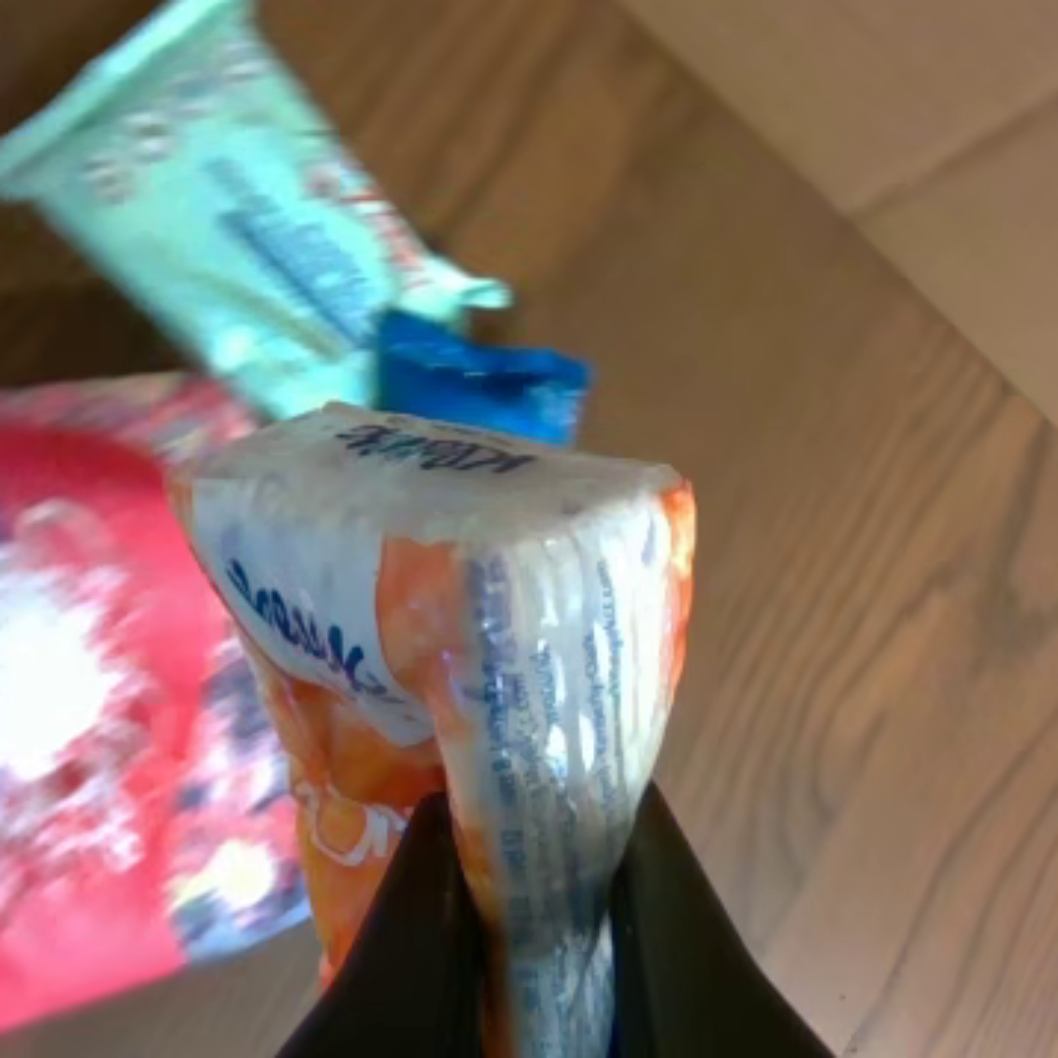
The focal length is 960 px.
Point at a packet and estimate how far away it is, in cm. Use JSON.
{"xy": [184, 166], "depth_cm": 26.5}
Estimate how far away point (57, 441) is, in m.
0.214
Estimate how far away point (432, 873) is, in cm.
7.6
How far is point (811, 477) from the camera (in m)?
0.350
